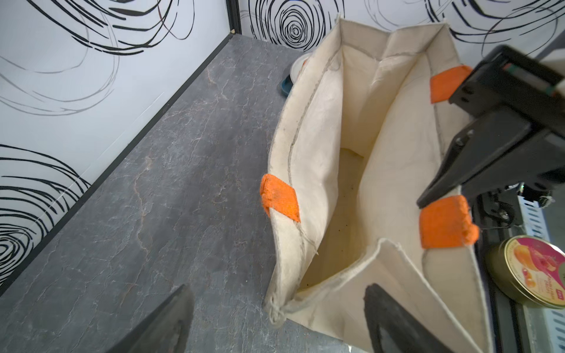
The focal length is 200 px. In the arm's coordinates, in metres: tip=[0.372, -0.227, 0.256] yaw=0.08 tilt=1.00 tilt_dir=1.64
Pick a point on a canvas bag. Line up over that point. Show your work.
Canvas bag: pixel (369, 112)
Spot straight below the gripper: (279, 293)
Error right in the picture ≈ 0.144 m
Error up in the picture ≈ 0.238 m
Picture right, in the arm's axes = (cos(yaw), sin(yaw)) = (cos(0.08), sin(0.08)) = (0.997, 0.080)
Picture up, in the arm's axes = (-sin(yaw), cos(yaw)) = (-0.080, 0.997)
Move = error right × picture right + error up × picture up = 0.144 × (0.997, 0.080) + 0.238 × (-0.080, 0.997) = (0.125, 0.249) m
Goal = tip + move = (0.372, -0.227) + (0.125, 0.249) = (0.497, 0.022) m
Length of the move = √(0.125² + 0.249²) = 0.279 m
Lined up already (within 0.02 m)? 0.279 ≥ 0.02, so no
